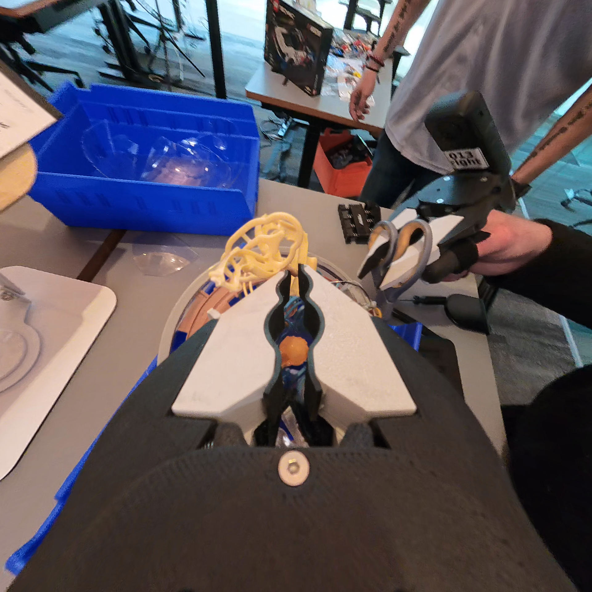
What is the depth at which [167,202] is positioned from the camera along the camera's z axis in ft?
1.09

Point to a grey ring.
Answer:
(174, 317)

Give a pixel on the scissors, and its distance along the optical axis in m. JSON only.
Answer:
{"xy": [413, 237], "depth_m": 0.255}

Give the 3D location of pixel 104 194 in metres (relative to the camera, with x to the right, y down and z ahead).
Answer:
(-0.245, -0.129, 0.317)

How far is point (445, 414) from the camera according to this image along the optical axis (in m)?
0.06

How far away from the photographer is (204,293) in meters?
0.22

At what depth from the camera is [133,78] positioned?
7.483ft

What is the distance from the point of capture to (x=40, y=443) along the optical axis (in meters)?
0.25

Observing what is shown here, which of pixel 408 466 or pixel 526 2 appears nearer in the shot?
pixel 408 466

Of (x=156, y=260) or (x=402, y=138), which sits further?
(x=402, y=138)

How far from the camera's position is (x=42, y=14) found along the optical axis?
1291mm

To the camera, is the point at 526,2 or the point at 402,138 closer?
the point at 526,2

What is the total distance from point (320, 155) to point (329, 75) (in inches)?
20.16

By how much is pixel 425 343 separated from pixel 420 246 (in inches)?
6.28

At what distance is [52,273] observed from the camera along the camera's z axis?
33.9cm

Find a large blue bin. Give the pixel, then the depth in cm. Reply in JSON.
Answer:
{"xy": [144, 198], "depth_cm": 32.4}

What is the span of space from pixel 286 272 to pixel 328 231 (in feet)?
1.11

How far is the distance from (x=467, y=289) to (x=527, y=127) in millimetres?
549

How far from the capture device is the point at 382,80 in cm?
152.0

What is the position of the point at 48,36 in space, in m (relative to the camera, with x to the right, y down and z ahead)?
(-2.473, -2.587, 2.479)

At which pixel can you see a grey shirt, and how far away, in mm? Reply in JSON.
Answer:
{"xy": [480, 64], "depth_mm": 558}
